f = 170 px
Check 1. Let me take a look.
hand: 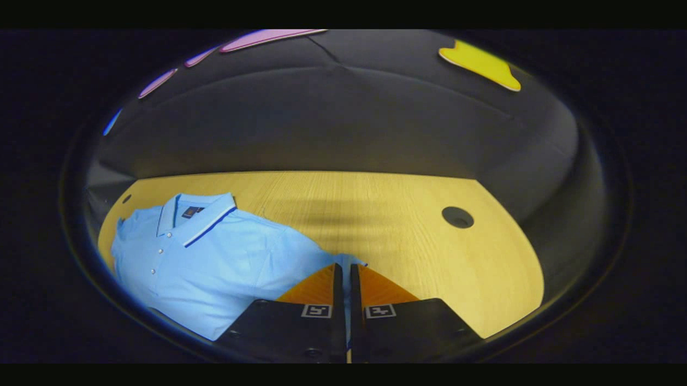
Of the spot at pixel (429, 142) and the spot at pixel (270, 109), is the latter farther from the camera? no
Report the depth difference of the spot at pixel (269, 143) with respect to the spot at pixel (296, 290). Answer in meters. The spot at pixel (269, 143) is 0.197 m farther back.
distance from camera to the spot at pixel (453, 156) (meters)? 0.297 m, roughly.
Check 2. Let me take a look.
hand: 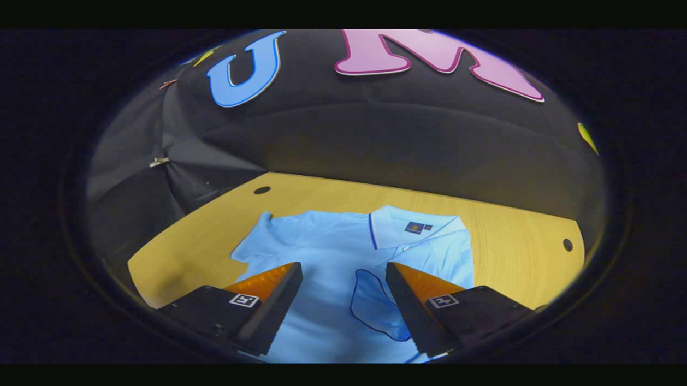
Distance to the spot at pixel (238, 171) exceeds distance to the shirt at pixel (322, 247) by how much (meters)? I'd say 0.352 m.
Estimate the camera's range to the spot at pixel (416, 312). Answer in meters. 0.062 m, roughly.
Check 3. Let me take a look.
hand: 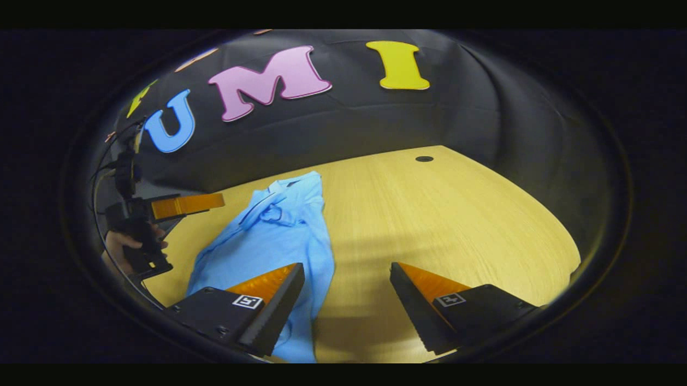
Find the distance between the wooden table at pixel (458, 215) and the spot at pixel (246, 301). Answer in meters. Looks like 0.313 m.
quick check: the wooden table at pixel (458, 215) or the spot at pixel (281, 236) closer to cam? The wooden table at pixel (458, 215) is closer to the camera.
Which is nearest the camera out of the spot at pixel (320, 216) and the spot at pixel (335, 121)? The spot at pixel (320, 216).
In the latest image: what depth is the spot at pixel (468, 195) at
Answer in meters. Depth: 0.272 m.
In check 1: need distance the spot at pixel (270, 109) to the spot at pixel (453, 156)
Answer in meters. Just about 0.383 m.
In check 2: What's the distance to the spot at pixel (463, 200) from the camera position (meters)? I'd estimate 0.344 m.
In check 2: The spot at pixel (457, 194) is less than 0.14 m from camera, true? no
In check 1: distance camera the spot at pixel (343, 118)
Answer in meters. Roughly 0.248 m.
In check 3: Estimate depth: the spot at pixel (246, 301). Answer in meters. I'd say 0.058 m.
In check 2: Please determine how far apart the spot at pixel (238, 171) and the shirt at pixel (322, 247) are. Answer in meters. The distance is about 0.593 m.
